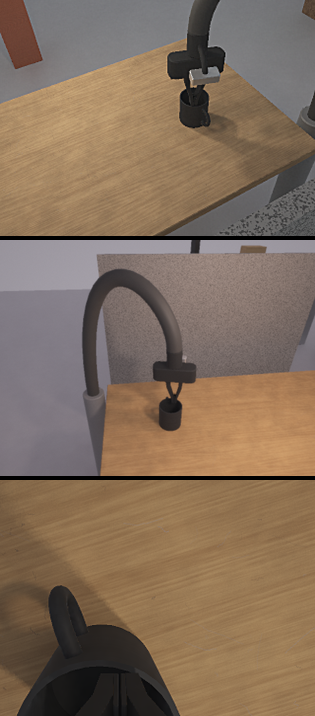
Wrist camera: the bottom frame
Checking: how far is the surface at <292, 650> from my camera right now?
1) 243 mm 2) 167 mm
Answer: 1
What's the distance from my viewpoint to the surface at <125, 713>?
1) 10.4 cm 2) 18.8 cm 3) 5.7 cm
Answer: 1
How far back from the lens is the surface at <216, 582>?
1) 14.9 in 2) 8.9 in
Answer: 2
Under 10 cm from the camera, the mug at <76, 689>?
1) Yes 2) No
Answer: 2
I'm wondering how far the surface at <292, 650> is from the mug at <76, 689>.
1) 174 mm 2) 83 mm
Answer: 1
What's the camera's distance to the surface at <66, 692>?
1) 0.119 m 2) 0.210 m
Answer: 2
